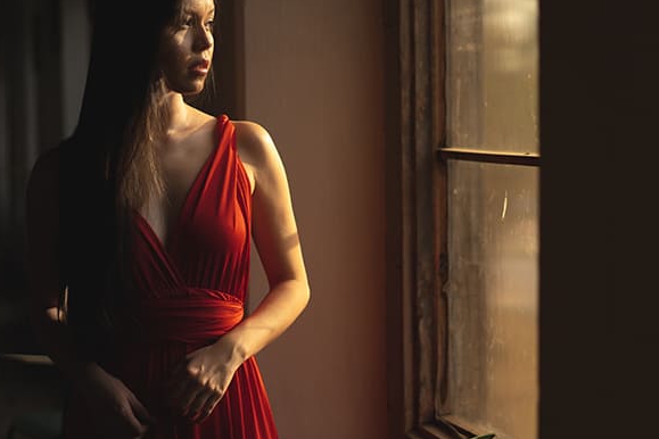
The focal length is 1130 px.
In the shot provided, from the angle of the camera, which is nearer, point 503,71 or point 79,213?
point 79,213

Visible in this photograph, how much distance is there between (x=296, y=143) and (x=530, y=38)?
2.36 ft

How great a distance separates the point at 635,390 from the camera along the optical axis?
0.94 meters

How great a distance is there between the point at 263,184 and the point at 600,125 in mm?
906

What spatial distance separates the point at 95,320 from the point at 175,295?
0.43ft

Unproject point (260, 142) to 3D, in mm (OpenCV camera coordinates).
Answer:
(-111, -123, 1813)

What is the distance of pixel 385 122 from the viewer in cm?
268

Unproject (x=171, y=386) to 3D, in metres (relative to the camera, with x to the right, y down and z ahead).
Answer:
(-0.23, 0.25, 1.67)

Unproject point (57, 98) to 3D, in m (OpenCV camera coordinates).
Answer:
(-1.66, -0.74, 6.85)

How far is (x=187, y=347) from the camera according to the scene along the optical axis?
1.71 meters

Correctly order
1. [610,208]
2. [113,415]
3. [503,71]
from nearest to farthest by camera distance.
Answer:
[610,208], [113,415], [503,71]

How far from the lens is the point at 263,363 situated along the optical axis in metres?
2.69

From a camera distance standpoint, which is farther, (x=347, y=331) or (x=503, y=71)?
(x=347, y=331)

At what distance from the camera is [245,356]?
1.69 m

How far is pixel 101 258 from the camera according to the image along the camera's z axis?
1696 millimetres

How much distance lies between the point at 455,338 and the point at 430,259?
19cm

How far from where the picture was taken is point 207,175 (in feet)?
5.68

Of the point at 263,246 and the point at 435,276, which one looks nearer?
the point at 263,246

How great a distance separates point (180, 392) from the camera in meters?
1.65

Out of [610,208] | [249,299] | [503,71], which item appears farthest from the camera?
[249,299]

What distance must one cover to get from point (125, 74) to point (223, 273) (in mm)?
336

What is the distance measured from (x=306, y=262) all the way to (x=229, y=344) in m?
1.00

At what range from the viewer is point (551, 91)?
3.33 ft
